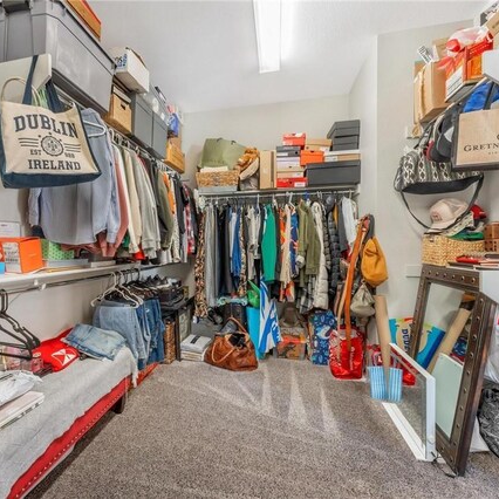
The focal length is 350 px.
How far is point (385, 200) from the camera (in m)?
2.406
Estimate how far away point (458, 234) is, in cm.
202.9
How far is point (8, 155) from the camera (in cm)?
127.2
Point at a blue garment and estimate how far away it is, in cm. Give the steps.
Pixel: (81, 198)
Edge pixels: (62, 241), (102, 122)
Size in the image = sqrt((102 - 62)^2 + (241 - 122)^2) = 126 px
True size: about 63.6 cm
Depth = focal length * true size / size in the image = 350 * 63.6 / 126 = 176.7 cm
